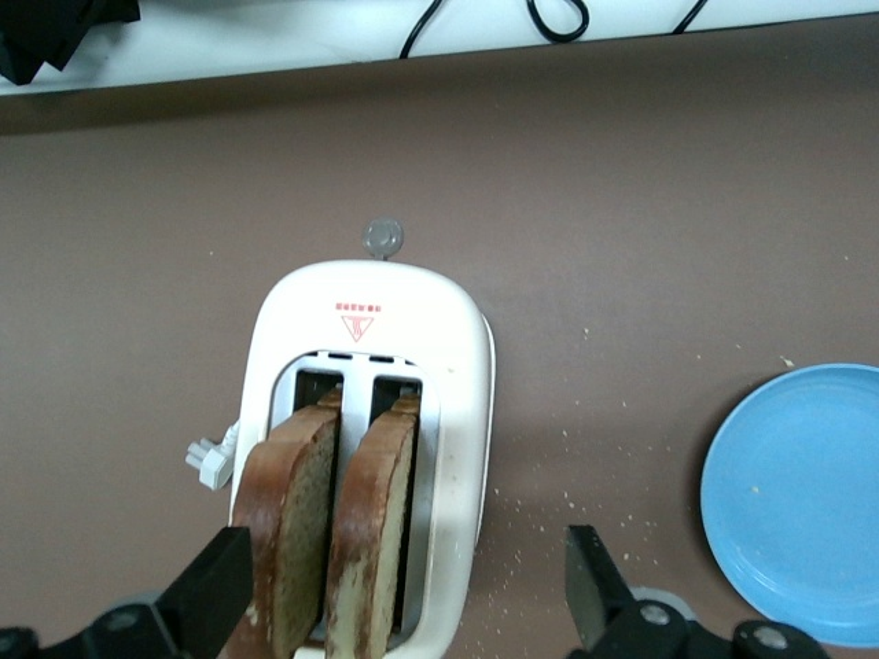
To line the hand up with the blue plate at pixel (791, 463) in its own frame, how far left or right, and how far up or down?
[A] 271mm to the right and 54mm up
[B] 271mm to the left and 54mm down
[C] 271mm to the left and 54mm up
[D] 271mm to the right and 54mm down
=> [D] 271mm to the right and 54mm down
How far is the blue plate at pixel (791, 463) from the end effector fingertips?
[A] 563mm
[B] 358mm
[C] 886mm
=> [B] 358mm
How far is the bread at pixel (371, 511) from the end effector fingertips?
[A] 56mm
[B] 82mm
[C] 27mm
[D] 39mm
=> [D] 39mm
